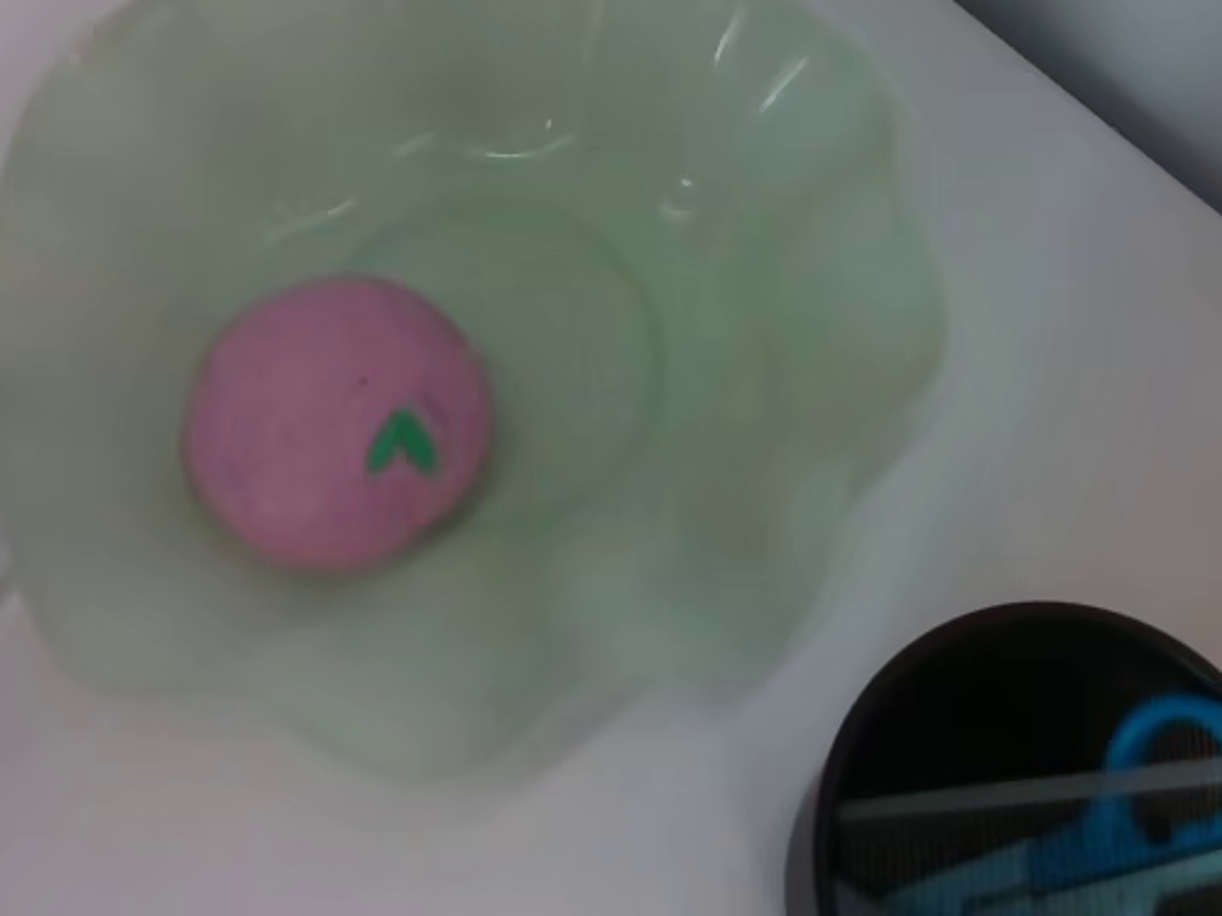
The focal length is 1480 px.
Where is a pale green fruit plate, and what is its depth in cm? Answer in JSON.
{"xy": [515, 101], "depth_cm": 39.4}
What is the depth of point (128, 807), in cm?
33.6
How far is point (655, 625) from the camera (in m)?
0.356
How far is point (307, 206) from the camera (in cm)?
38.4
